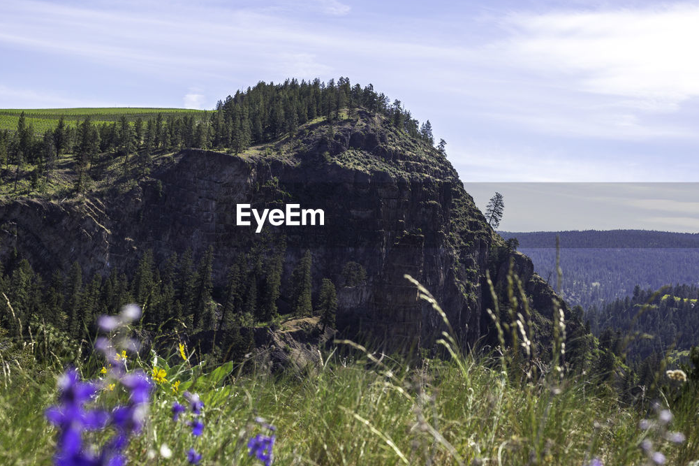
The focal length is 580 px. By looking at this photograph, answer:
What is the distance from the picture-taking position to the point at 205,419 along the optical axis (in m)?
3.83

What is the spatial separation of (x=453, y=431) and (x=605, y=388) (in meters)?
2.26

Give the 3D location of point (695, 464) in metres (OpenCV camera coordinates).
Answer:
(1.73, 1.16, 2.96)

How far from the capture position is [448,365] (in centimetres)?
584

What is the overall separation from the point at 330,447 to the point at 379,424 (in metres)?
0.39

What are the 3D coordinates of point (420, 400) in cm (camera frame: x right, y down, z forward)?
(45, 105, 368)

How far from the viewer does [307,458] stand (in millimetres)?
3622

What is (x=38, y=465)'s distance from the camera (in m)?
2.99

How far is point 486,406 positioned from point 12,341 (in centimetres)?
489

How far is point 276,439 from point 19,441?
1.61 m

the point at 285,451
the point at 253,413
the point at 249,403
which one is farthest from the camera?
the point at 249,403

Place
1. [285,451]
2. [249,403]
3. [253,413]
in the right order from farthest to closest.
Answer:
[249,403] → [285,451] → [253,413]

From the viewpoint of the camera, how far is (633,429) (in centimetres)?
493

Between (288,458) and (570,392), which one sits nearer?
(288,458)

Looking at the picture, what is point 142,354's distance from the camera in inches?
279

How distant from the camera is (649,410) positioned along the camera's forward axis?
5.64 metres

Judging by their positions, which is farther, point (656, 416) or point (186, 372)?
point (186, 372)

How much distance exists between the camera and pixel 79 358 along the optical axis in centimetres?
582

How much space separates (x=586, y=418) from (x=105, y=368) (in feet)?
13.0

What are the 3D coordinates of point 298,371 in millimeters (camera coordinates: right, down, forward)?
(-592, 1606, 6822)

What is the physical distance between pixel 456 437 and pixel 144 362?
3342mm

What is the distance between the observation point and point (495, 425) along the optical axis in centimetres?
379
